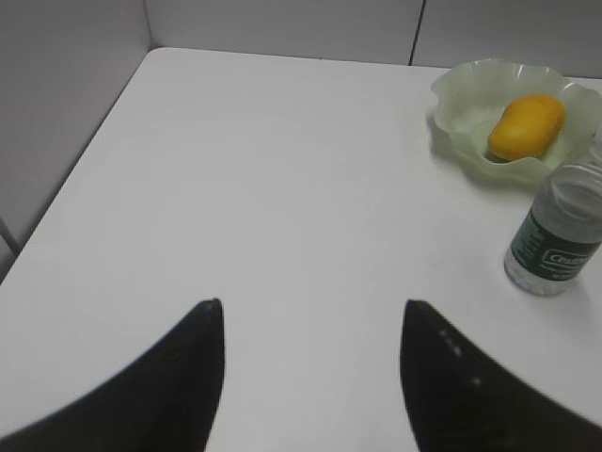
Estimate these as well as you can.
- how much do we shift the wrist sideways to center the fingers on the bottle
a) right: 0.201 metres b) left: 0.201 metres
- a)
